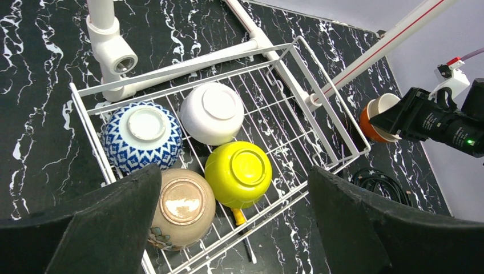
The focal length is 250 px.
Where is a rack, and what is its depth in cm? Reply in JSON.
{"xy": [285, 131], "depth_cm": 55.2}
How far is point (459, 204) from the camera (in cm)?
69.5
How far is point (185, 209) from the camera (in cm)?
30.5
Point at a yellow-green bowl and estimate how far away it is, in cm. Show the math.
Location: (237, 165)
Opposite edges: (224, 144), (254, 202)
Size in pixels = sqrt((254 - 224)**2 + (202 - 144)**2) = 65 px
Actual size ~ 10.1 cm
Depth = focal length * actual size / size in pixels = 250 * 10.1 / 65 = 38.8 cm
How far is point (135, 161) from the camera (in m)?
0.33
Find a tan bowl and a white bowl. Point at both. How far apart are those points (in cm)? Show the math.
Tan bowl: at (185, 208), depth ~ 30.6 cm
White bowl: at (210, 116), depth ~ 38.4 cm
Offset in the image plane ~ 12.3 cm
Depth offset = 38.4 - 30.6 = 7.8 cm
Distance = sqrt(offset in the image plane**2 + depth offset**2) = sqrt(12.3**2 + 7.8**2) = 14.6 cm
